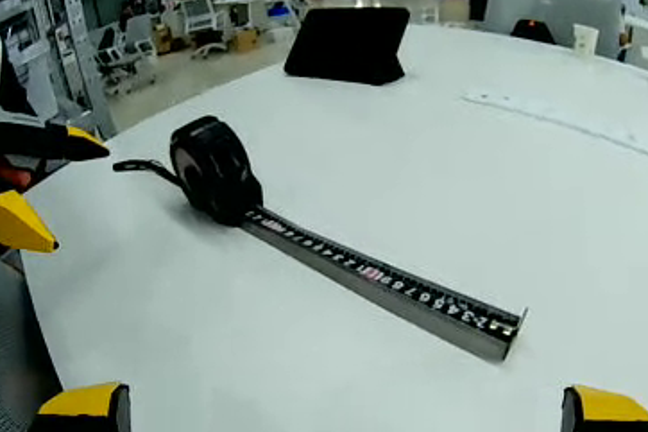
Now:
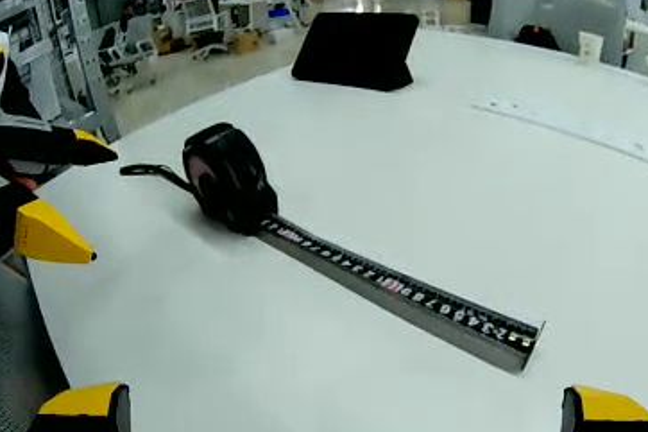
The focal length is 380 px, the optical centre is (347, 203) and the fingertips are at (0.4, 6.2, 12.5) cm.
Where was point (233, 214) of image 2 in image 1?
[217, 204]
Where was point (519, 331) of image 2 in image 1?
[500, 319]
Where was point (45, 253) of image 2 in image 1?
[16, 241]
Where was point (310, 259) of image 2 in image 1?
[293, 249]
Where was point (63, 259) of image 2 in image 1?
[30, 246]
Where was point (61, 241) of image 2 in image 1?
[25, 228]
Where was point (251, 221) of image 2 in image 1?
[236, 212]
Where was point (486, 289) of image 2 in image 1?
[468, 278]
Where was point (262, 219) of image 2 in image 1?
[247, 210]
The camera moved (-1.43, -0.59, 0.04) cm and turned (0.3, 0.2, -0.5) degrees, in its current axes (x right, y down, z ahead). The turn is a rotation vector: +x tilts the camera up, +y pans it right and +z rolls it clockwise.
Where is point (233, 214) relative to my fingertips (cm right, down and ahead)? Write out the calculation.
Same point in image 1: (217, 204)
Lens distortion: too large to triangulate
Depth by eye ≈ 31.1 cm
Right of the camera ≈ -9.6 cm
Down from the camera ≈ 0.9 cm
From the fingertips = (right, down, depth) − fingertips = (-9.6, 0.9, 31.1) − (0.4, 6.2, 12.5) = (-10.0, -5.3, 18.6) cm
If I closed now, would that point be between the fingertips? no
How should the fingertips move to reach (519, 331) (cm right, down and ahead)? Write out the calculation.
Same point in image 1: (500, 319)
Lens distortion: too large to triangulate
Depth by eye ≈ 20.5 cm
Right of the camera ≈ 10.5 cm
Down from the camera ≈ 7.8 cm
From the fingertips = (right, down, depth) − fingertips = (10.5, 7.8, 20.5) − (0.4, 6.2, 12.5) = (10.1, 1.6, 8.0) cm
If I closed now, would that point be between the fingertips? no
